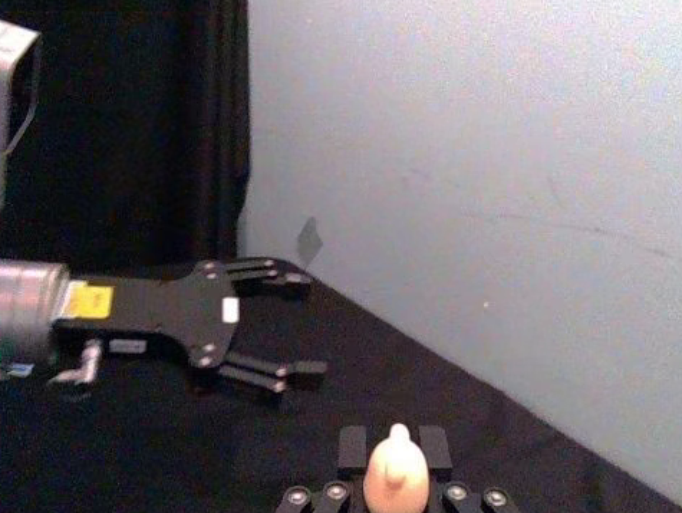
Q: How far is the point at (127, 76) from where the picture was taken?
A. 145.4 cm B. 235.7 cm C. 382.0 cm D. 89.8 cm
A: D.
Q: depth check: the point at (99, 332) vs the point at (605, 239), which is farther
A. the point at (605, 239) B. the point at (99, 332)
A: A.
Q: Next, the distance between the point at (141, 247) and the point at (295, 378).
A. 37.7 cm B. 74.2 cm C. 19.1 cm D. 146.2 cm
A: B.
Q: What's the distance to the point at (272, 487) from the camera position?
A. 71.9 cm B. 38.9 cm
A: B.
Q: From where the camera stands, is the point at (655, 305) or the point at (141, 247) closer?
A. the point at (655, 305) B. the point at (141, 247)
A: A.
